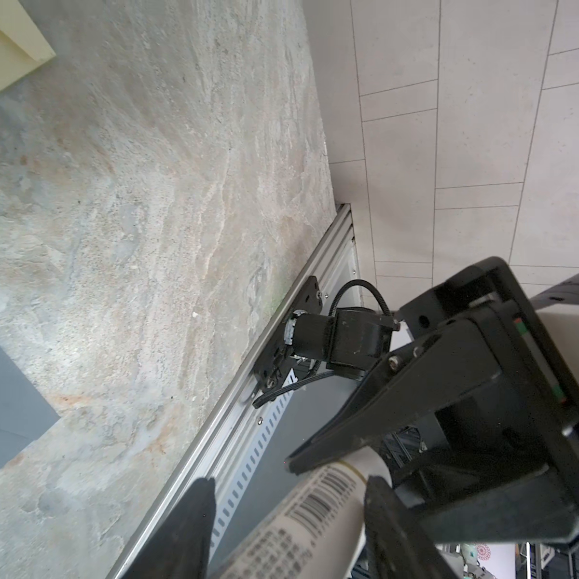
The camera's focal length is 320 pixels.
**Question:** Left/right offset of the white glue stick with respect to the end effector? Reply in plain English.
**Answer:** Maybe 6 millimetres to the right.

